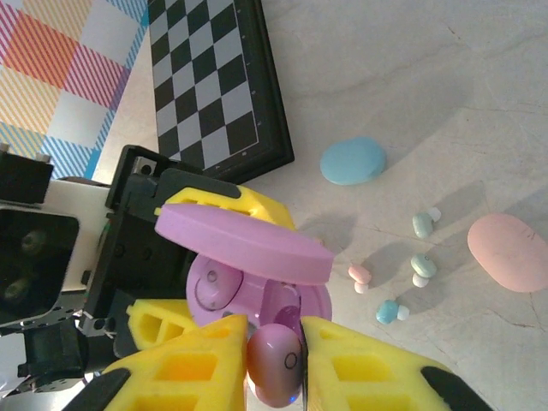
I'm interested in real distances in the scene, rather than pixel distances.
<question>Find the distance between the spot at pixel (186, 133) and the spot at pixel (511, 299). Reply in plain English.</question>
<answer>Somewhere around 14.8 inches.</answer>
<question>What's the camera's distance to the spot at pixel (301, 228)? Reply in plain English.</question>
<answer>Estimated at 14.2 inches.</answer>
<question>What's the range from the camera to the spot at pixel (186, 133)? Reply in plain English.</question>
<answer>About 16.9 inches from the camera.</answer>
<question>How much extra depth does the spot at pixel (489, 69) have over the spot at pixel (267, 353)? Reply in plain English.</question>
<answer>Depth difference is 7.7 inches.</answer>
